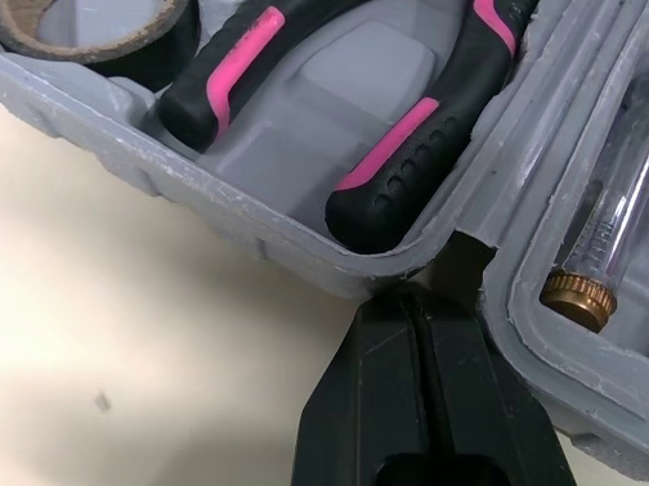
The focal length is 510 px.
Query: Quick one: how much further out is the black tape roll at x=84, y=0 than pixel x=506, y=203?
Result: ~2.4 cm
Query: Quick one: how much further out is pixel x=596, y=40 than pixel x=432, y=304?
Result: ~2.3 cm
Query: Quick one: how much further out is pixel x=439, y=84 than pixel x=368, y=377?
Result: ~3.7 cm
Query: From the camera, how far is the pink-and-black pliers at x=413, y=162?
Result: ~9.1 cm
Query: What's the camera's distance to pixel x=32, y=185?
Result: ~10.1 cm
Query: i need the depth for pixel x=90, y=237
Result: ~9.8 cm
